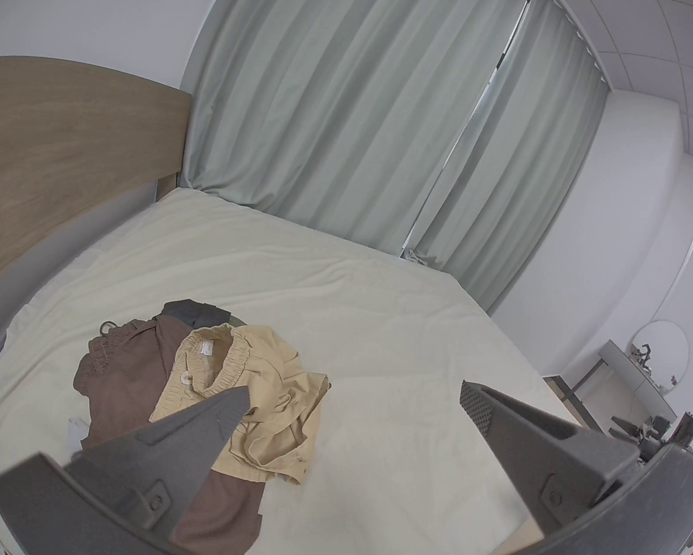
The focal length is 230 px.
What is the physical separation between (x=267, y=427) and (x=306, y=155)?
4.013 ft

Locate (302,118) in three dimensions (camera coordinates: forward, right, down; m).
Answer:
(0.993, -0.220, -0.792)

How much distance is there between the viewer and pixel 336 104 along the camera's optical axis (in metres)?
1.00

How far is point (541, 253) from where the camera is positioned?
172.9cm

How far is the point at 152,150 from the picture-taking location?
2.193 feet

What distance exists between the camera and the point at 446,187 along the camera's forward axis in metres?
1.34

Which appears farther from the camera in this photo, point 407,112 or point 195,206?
point 407,112

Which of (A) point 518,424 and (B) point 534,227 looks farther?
(B) point 534,227

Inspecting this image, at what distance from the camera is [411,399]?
21.41 inches

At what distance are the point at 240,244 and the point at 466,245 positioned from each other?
160.6cm

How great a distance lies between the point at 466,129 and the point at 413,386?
1.46 m

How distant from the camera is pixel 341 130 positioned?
3.458 ft

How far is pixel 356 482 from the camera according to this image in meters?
0.32

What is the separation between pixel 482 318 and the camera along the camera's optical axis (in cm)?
127.7

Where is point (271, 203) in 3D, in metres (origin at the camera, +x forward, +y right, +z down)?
(1.201, -0.418, -0.410)

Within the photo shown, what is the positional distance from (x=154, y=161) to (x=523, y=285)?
2.81 m

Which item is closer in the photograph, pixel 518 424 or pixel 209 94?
pixel 518 424

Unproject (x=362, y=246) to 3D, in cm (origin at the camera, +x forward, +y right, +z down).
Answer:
(141.7, 9.7, -19.0)

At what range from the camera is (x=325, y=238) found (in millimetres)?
1269

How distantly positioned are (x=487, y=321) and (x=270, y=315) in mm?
1286

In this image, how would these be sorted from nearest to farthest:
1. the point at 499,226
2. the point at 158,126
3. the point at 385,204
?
the point at 158,126 → the point at 385,204 → the point at 499,226

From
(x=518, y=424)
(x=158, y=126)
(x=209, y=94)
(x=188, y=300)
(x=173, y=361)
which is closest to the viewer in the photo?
(x=518, y=424)

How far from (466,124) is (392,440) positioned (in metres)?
1.60
